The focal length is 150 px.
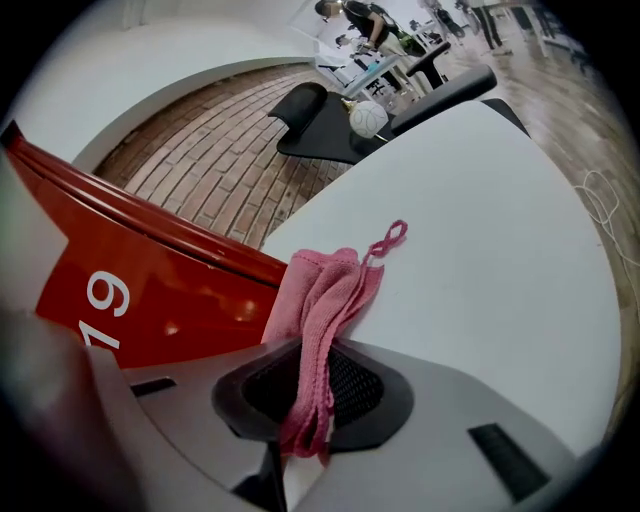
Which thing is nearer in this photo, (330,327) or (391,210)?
(330,327)

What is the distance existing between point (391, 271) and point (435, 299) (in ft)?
0.131

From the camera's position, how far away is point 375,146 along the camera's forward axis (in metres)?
0.497

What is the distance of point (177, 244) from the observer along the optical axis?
79 mm

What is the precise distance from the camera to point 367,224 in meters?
0.154

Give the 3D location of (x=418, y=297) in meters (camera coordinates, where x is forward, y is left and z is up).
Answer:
(0.090, -0.069, -0.023)

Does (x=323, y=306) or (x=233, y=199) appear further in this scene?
(x=233, y=199)

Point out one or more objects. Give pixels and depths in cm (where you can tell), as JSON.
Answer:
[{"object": "red wall", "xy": [131, 291]}, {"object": "folded cloth", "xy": [325, 301], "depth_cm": 10.3}]

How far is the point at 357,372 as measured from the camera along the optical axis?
68mm

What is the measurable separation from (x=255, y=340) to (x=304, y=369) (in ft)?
0.138

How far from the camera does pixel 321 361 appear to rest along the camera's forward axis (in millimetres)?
94

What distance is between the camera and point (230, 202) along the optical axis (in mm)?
476

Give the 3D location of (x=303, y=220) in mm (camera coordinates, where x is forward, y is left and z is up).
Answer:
(304, 26, 91)

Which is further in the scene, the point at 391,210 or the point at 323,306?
the point at 391,210

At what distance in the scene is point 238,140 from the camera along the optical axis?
51.6 cm

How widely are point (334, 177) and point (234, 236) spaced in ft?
2.363

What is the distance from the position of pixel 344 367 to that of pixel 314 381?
29 millimetres

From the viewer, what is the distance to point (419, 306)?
3.43 inches
